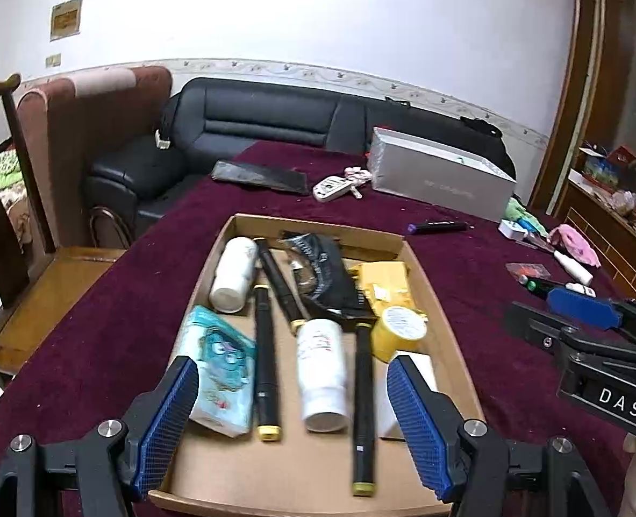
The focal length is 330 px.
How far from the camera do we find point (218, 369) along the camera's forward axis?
179mm

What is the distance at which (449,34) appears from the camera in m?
1.383

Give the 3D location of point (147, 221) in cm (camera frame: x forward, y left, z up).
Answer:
(112.2, 63.8, 14.6)

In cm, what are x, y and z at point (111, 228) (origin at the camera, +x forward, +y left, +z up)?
(115.5, 83.9, 13.5)

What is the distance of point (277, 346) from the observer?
0.812ft

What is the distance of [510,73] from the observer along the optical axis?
1443mm

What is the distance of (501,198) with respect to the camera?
575 mm

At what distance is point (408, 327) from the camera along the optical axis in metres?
0.248

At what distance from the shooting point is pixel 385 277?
311 millimetres

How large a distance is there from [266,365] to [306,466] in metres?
0.073

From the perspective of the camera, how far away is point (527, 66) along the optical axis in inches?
55.22

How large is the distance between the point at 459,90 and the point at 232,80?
47.91 inches

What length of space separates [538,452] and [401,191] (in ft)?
1.851

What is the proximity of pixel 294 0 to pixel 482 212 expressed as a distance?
1.521 meters

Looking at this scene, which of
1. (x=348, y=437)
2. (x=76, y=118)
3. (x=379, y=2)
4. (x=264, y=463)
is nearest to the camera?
(x=264, y=463)

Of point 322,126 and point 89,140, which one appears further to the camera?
point 322,126

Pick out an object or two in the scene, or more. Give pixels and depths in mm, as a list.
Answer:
- yellow jar (399, 331): 241 mm
- black pouch (326, 269): 285 mm
- shallow cardboard tray (315, 500): 151 mm
- yellow packet (388, 280): 310 mm
- tissue pack (219, 371): 178 mm

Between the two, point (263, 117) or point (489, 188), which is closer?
point (489, 188)
